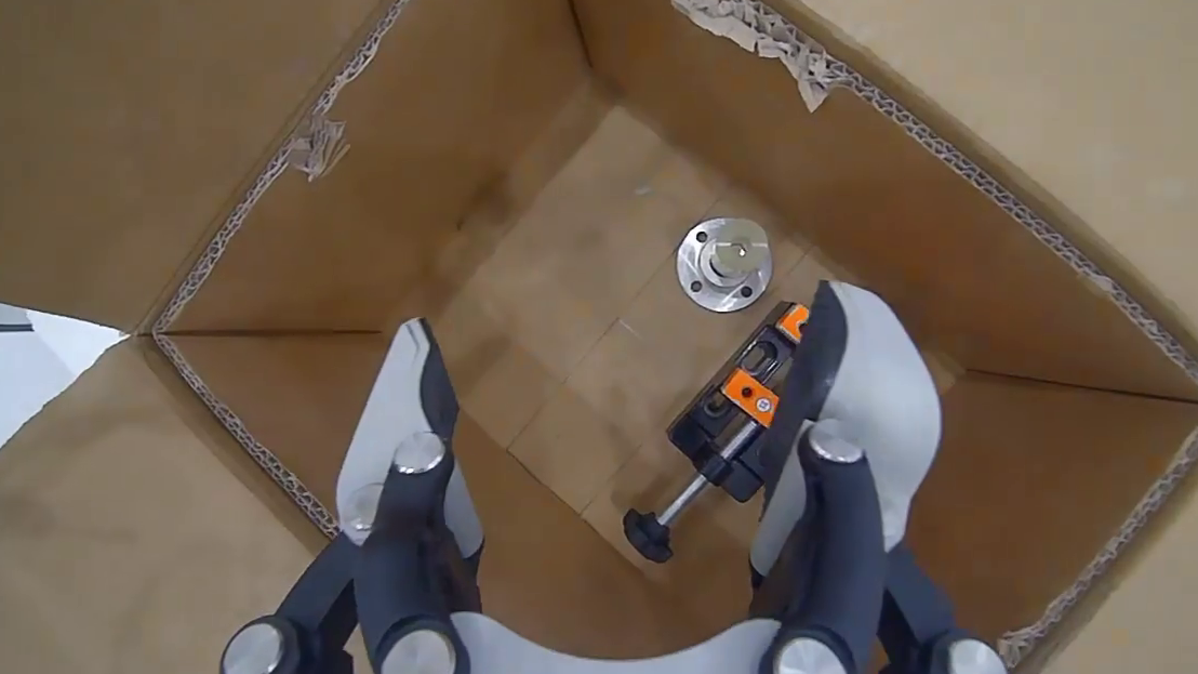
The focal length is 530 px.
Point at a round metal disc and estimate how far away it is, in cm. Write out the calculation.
Position in the image: (726, 267)
Edge pixels: (676, 265), (772, 265)
Span in the image = 772 - 676 = 96 px
Real span ≈ 5.7 cm
Distance = focal length · real span / span in the image = 530 · 5.7 / 96 = 31.5 cm
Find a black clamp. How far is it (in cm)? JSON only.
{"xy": [730, 414], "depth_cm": 29.2}
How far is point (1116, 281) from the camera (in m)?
0.15
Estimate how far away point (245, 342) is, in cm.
22.8
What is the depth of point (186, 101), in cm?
15.6
